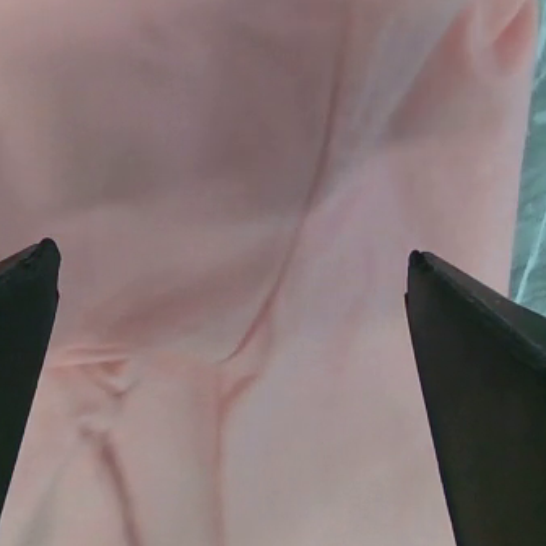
How far left or right of the fingertips is the cloth near column 205, row 39 (centimetres)? 1 centimetre left to line up with the cloth near column 205, row 39.
Tell me the along-axis distance from the gripper's tips to the cloth near column 205, row 39. (in centimetres) Roughly 6 centimetres ahead of the tips.
